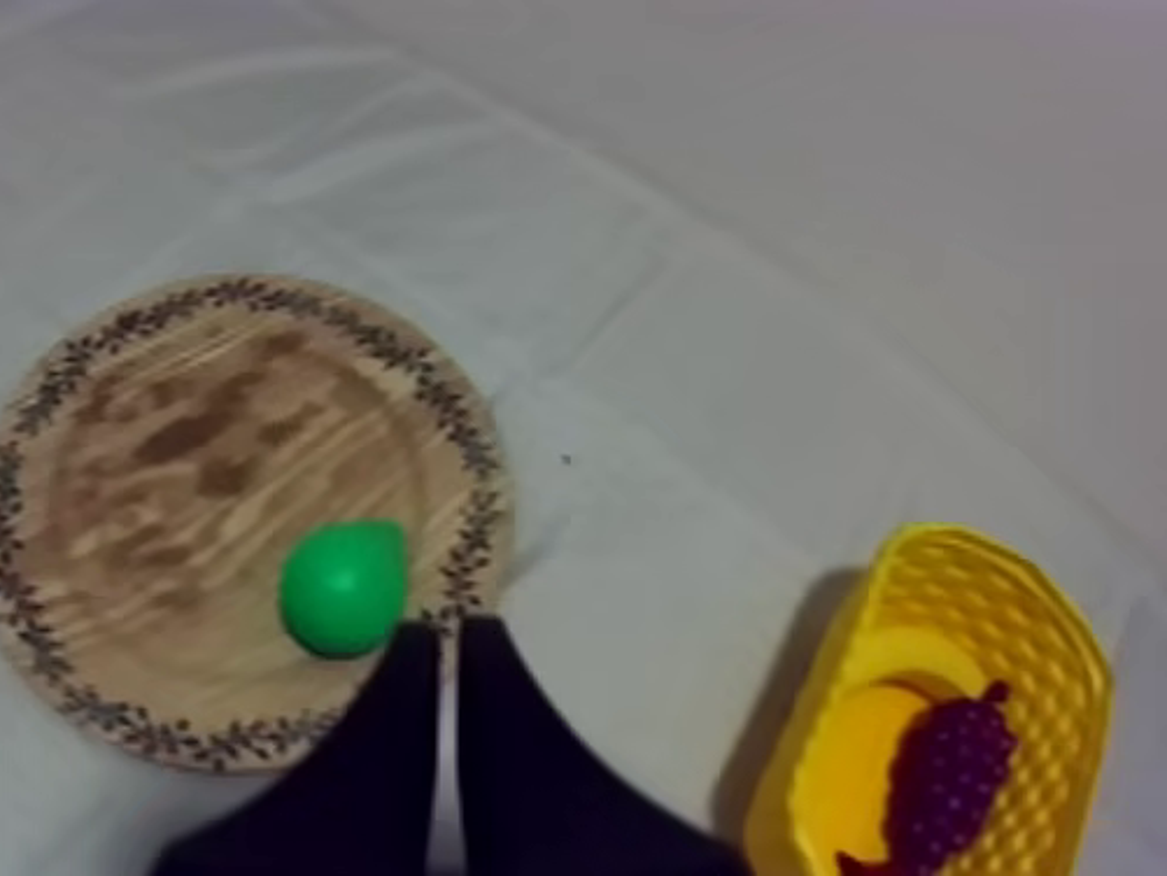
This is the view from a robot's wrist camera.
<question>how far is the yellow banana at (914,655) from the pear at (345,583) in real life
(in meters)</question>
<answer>That's roughly 0.311 m.</answer>
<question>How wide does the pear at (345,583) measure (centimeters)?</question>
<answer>Around 6.2 cm, I'd say.</answer>
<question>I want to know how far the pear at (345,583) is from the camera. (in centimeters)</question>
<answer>Roughly 41.1 cm.</answer>
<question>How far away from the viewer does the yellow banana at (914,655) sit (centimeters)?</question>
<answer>Close to 45.5 cm.</answer>
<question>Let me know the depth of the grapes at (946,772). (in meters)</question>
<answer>It's about 0.422 m away.</answer>
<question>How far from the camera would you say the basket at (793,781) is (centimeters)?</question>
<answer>About 35.7 cm.</answer>
